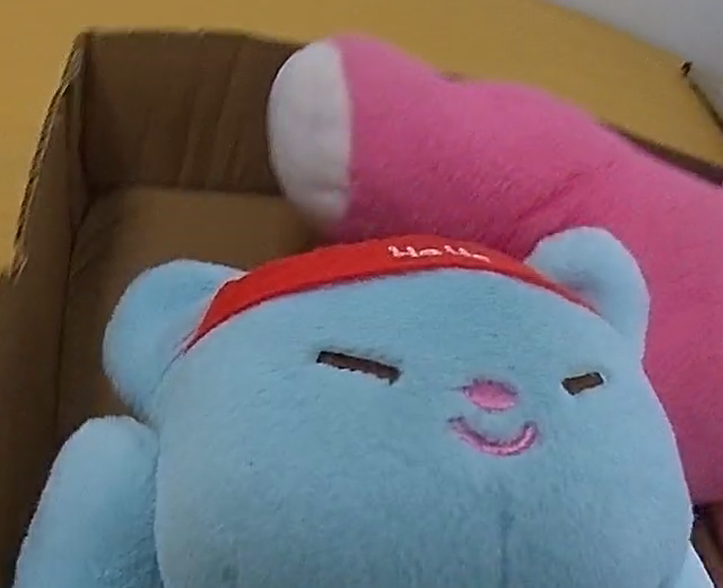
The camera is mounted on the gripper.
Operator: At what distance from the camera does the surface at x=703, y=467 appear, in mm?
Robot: Approx. 253 mm.
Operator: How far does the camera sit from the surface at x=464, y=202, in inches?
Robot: Approx. 9.3 in.
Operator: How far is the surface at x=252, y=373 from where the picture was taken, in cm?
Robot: Approx. 11.1 cm.
